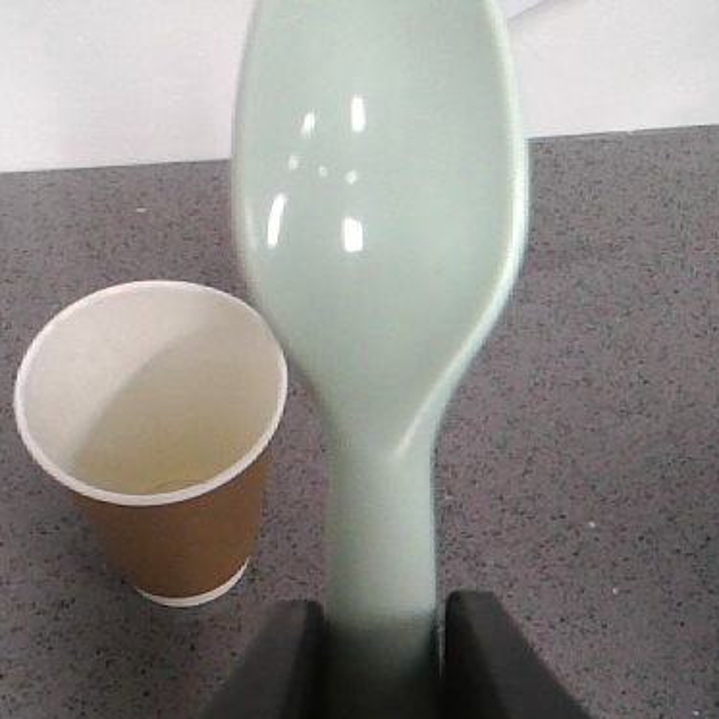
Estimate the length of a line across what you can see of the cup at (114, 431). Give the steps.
True size: about 8.1 cm
Edge pixels: (16, 412), (267, 462)
Size in pixels = sqrt((267 - 16)^2 + (462 - 412)^2) = 256 px
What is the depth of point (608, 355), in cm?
50.2
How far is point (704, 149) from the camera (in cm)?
59.4
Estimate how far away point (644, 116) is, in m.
0.58
